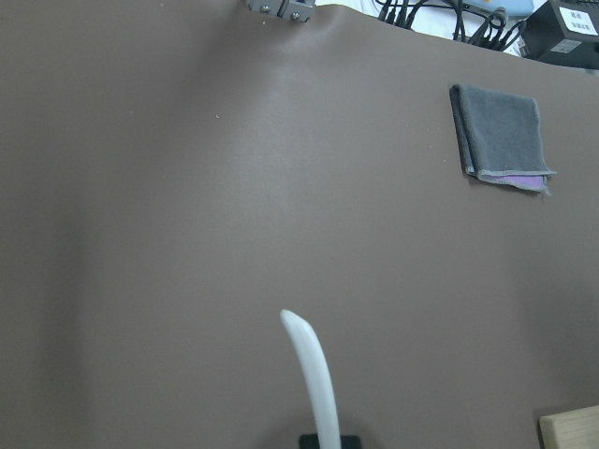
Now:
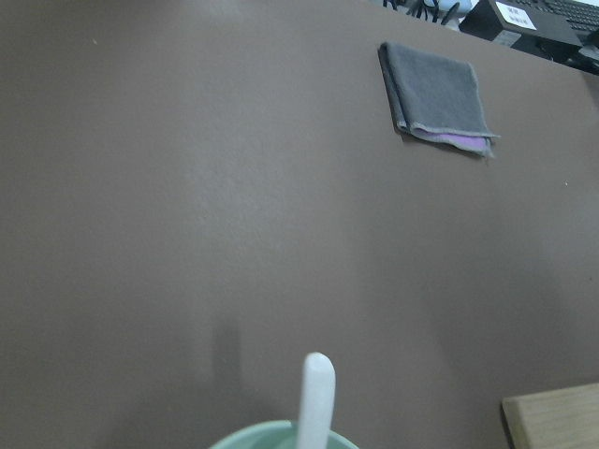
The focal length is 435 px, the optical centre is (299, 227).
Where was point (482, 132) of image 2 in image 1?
[541, 170]
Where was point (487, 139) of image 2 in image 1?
[544, 177]
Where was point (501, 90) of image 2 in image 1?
[559, 119]
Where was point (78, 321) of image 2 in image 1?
[230, 365]
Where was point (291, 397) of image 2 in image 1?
[381, 419]
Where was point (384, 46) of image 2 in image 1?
[455, 88]
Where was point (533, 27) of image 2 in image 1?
[595, 32]
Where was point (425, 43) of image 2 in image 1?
[492, 76]
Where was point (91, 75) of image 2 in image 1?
[218, 148]
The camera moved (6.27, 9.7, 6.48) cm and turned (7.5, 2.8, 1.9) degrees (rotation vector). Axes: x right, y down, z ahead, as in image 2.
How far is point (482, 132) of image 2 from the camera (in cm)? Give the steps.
In image 1: (541, 170)
Lens distortion: small
Corrected for the turn = (541, 170) rotated by (-7.5, -2.8, -1.9) degrees = (511, 221)
Shift in y = 221 - 132 = 89 px
Pixels from centre = 221 - 227 = -6 px
Depth = (focal length * move down - pixels from centre * move ahead) / shift = (435 * 9.7 - (-6) * 6.48) / 89 = (4219.5 - (-38.88)) / 89 = 4258.38 / 89 = 47.8 cm
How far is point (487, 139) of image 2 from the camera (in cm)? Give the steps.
In image 1: (544, 177)
Lens distortion: small
Corrected for the turn = (544, 177) rotated by (-7.5, -2.8, -1.9) degrees = (514, 227)
Shift in y = 227 - 139 = 88 px
Pixels from centre = 227 - 227 = 0 px
Depth = (focal length * move down - pixels from centre * move ahead) / shift = (435 * 9.7 - 0 * 6.48) / 88 = (4219.5 - 0) / 88 = 4219.5 / 88 = 47.9 cm
